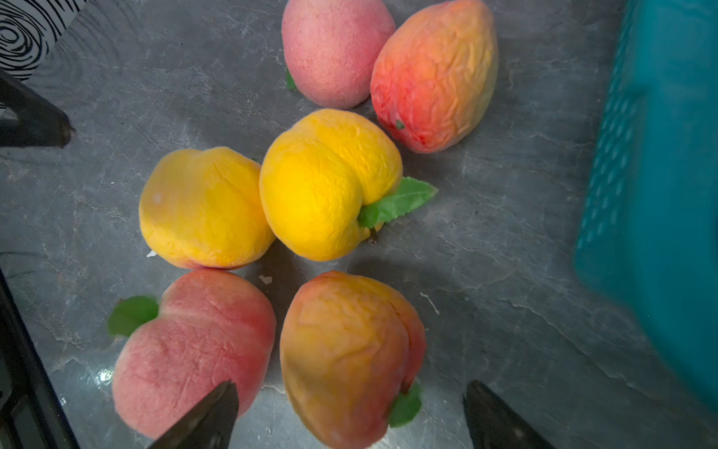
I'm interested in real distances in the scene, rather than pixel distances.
(1) How far is the spot at pixel 63,352 to the spot at pixel 405,205?
Solution: about 32.1 centimetres
(2) which one closer to camera, the spot at pixel 480,112 or the spot at pixel 282,77?
Solution: the spot at pixel 480,112
(3) Distance between the spot at pixel 344,69 and the spot at pixel 539,205 please
Solution: about 14.0 centimetres
(4) How much distance separates the camera from the spot at pixel 539,205?
Solution: about 15.0 centimetres
(5) Guess how far the spot at pixel 372,365 is from the lens.
Solution: about 9.6 centimetres
(6) What's the camera's distance to the spot at pixel 63,352?
Solution: about 22.2 centimetres
(7) Estimate how far the spot at pixel 372,365 lies from the spot at pixel 480,112 in the physical scene.
Solution: about 12.8 centimetres
